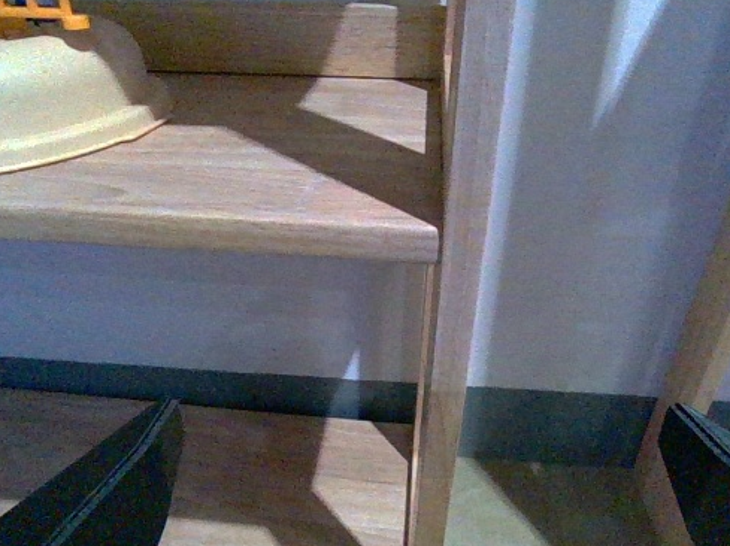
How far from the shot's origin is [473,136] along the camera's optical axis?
22.0 cm

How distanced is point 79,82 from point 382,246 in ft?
0.590

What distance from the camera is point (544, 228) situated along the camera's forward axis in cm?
55.6

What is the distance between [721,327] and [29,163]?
53.9 centimetres

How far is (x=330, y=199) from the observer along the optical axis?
10.51 inches

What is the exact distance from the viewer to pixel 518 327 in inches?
24.52

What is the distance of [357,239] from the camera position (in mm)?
248

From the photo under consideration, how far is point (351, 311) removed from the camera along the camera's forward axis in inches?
24.52

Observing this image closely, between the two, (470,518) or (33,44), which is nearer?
(33,44)

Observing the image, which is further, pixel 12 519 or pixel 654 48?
pixel 654 48

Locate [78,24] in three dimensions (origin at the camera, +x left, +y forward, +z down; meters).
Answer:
(0.146, 0.306, -0.126)

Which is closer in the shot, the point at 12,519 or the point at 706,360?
the point at 12,519

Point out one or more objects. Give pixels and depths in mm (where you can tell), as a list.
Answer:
- dark skirting board [261, 390]
- cream tray [8, 97]: 276 mm
- wooden upright post [463, 293]: 249 mm
- shelf [261, 170]: 295 mm

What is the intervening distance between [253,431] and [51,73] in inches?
17.71

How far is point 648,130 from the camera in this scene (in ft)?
1.664

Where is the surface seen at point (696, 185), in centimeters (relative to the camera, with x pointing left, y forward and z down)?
(-29.2, 52.5, -7.7)

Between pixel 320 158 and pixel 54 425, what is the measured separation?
20.12 inches

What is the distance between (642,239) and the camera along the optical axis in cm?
55.2
